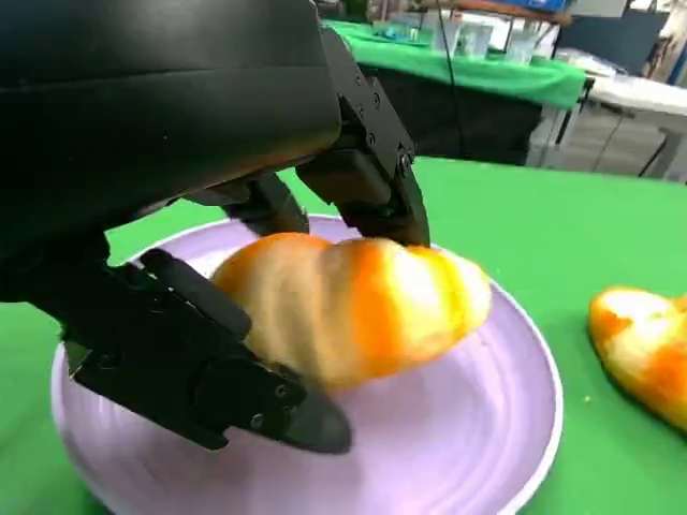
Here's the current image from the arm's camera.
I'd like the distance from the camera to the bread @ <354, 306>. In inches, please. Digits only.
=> 4.8
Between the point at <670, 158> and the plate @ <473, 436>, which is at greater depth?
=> point at <670, 158>
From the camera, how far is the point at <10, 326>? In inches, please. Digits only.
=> 7.4
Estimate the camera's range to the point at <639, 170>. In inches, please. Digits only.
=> 114.0
